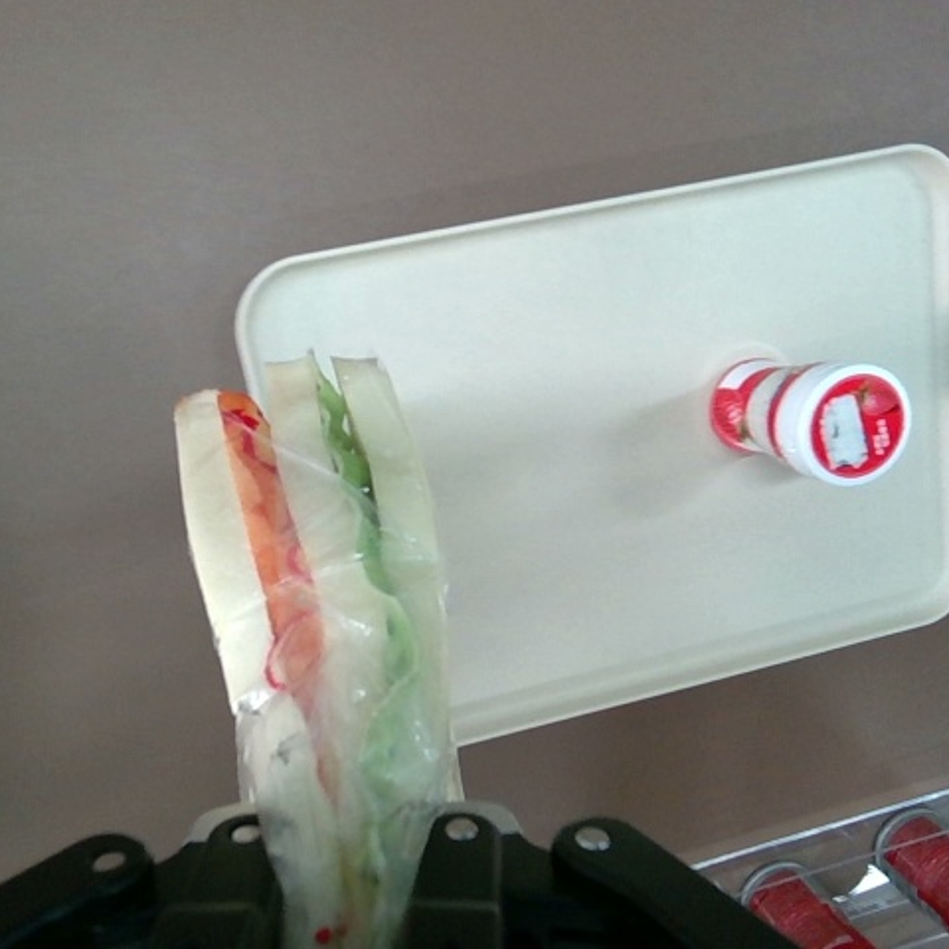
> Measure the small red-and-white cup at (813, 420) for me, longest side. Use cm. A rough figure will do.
Maybe 9 centimeters.
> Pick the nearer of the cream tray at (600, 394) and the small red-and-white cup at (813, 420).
The small red-and-white cup is closer to the camera.
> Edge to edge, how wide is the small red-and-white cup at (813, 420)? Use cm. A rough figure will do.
Around 5 centimeters across.
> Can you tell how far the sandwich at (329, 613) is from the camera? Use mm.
The depth is 133 millimeters.
